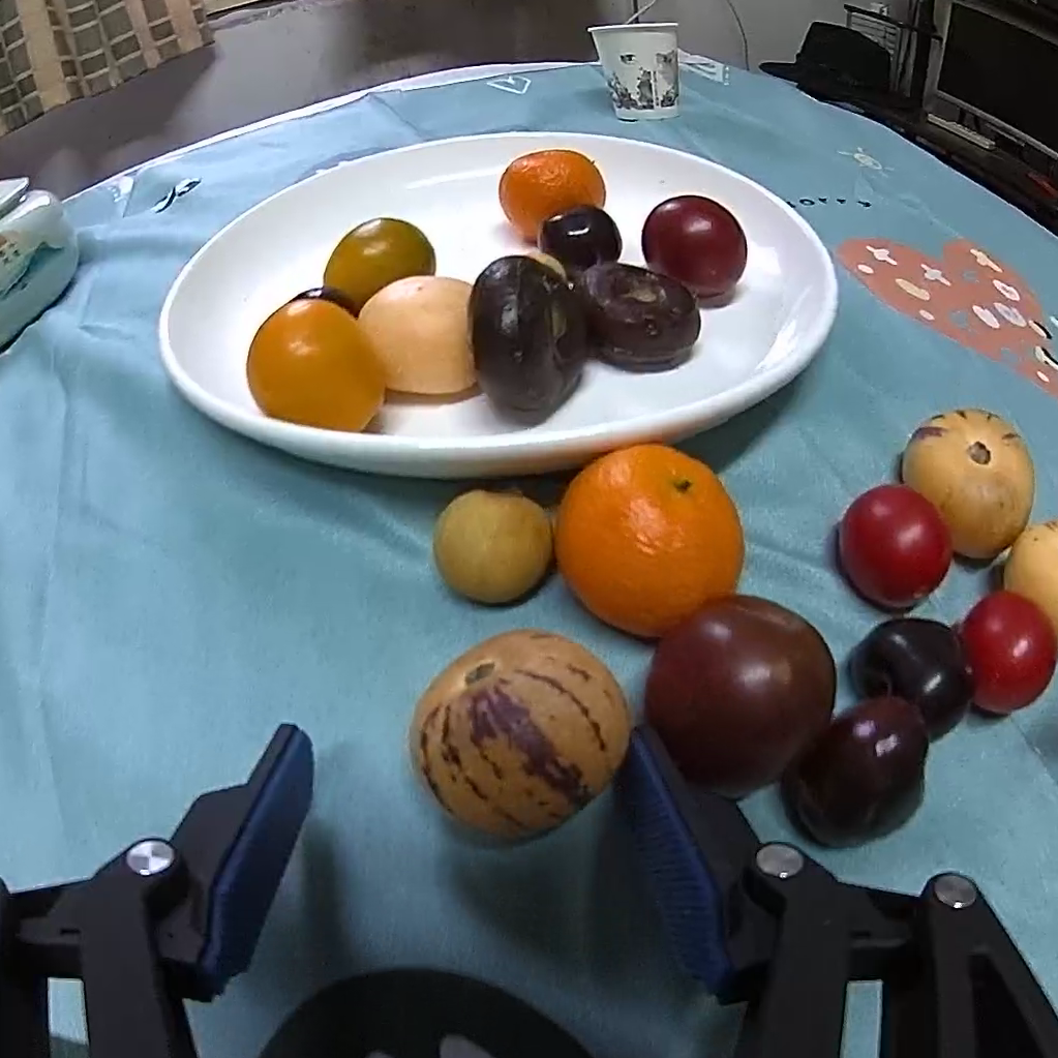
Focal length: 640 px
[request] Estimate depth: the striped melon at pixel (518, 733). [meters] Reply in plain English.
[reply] The camera sees the striped melon at pixel (518, 733) at a depth of 0.099 meters.
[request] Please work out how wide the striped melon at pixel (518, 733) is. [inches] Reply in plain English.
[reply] To grasp the striped melon at pixel (518, 733), the gripper must open about 1.5 inches.
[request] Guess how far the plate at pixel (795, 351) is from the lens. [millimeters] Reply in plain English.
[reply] The estimated depth of the plate at pixel (795, 351) from the camera is 151 millimeters.
